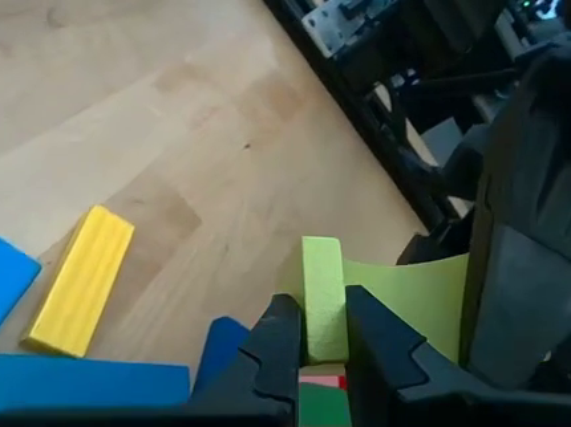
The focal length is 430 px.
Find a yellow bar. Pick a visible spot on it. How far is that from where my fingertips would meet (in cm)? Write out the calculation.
Where the fingertips would meet: pixel (302, 318), depth ≈ 11.0 cm
Yellow bar: pixel (60, 333), depth ≈ 17.9 cm
Ahead = object depth − fingertip depth = 17.9 − 11.0 = 6.9 cm
Right of the fingertips ≈ -9.4 cm
Down from the fingertips ≈ 1.9 cm
Distance = √(ahead² + right² + down²) = √(6.9² + (-9.4)² + 1.9²) = 11.8 cm
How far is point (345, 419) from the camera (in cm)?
7.9
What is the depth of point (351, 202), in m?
0.431
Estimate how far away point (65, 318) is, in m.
0.183
